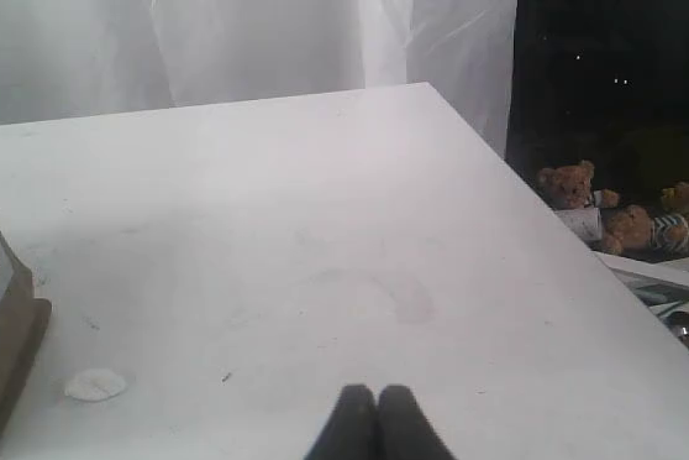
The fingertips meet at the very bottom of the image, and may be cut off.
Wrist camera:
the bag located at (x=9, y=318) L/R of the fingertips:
Left.
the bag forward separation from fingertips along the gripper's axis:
21.5 centimeters.
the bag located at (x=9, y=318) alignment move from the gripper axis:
Left: 19.9 centimeters and down: 7.2 centimeters.
